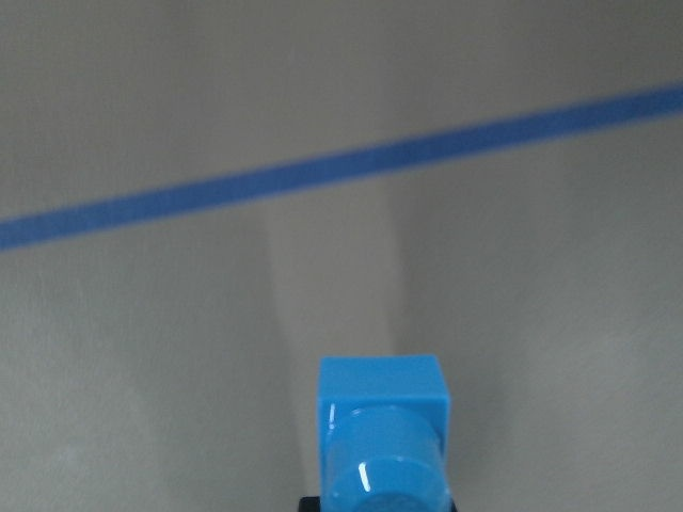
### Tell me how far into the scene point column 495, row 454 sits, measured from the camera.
approx. 21.2 centimetres

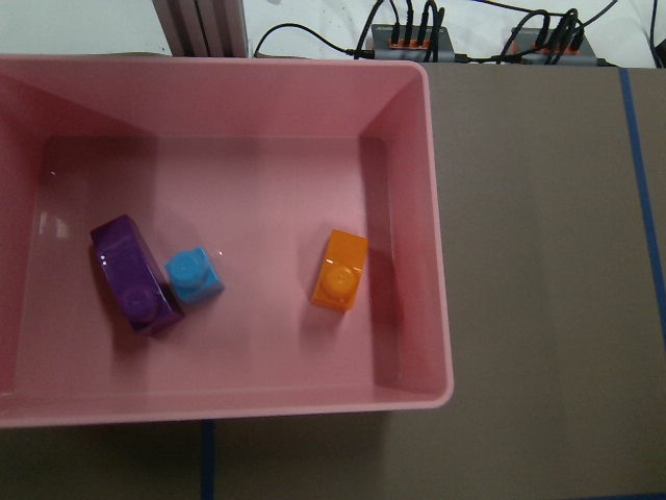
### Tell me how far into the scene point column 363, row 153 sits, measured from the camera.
approx. 43.9 centimetres

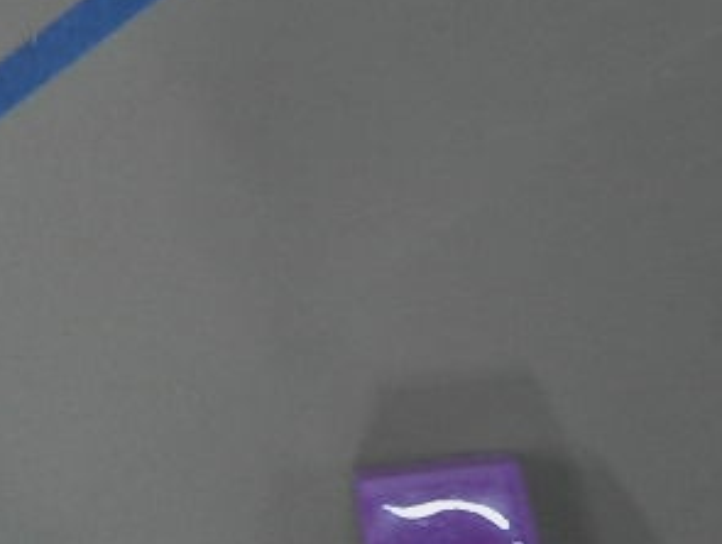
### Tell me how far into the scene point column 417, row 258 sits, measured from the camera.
approx. 24.1 centimetres

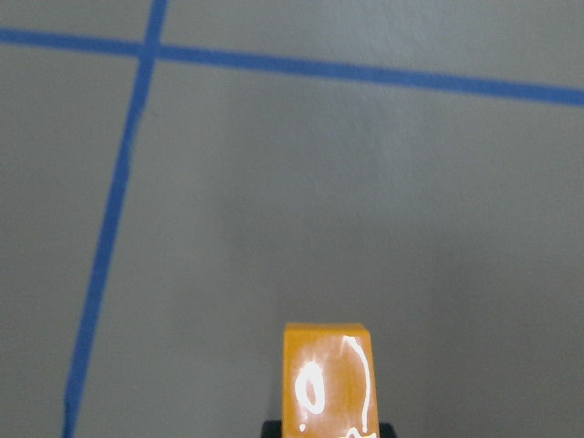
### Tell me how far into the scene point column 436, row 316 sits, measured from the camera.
approx. 21.5 centimetres

